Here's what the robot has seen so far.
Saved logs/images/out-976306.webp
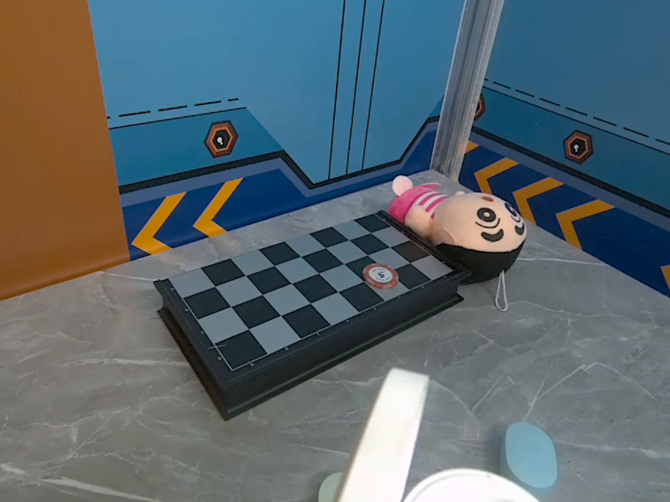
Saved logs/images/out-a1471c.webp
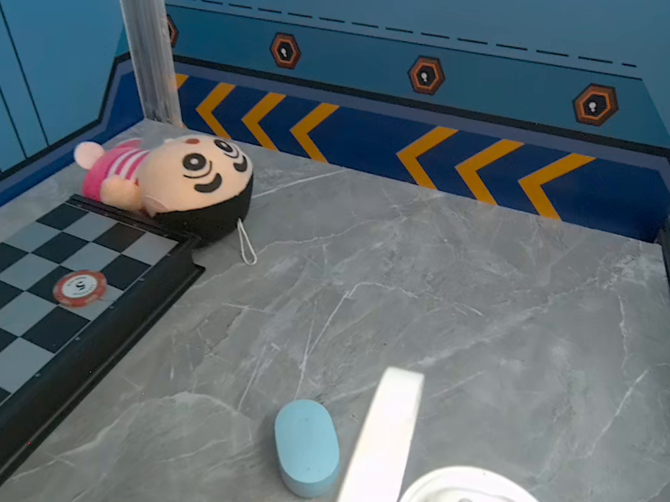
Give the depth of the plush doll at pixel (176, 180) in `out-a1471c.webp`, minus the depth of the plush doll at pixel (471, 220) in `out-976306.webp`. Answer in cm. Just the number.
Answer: -11.8
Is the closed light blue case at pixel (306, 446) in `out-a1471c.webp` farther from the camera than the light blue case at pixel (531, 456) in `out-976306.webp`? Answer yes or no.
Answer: no
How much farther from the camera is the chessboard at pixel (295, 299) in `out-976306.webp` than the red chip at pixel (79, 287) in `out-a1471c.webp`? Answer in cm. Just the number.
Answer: 9.9
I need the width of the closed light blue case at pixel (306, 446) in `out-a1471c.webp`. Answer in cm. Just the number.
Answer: 4.2
